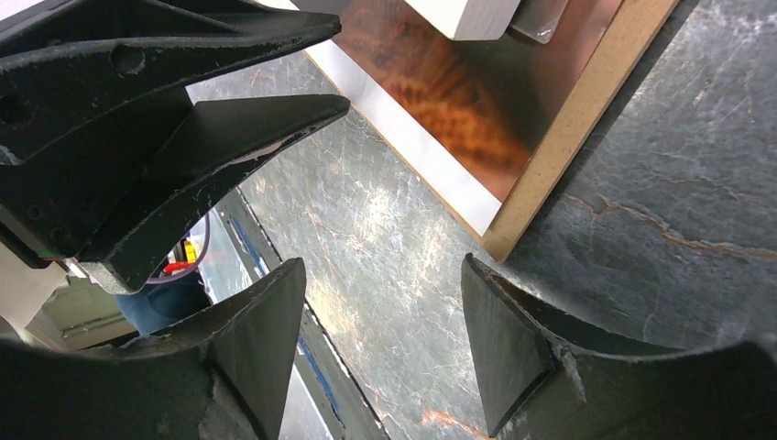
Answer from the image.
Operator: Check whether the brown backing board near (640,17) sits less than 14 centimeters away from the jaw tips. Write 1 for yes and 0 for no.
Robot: 1
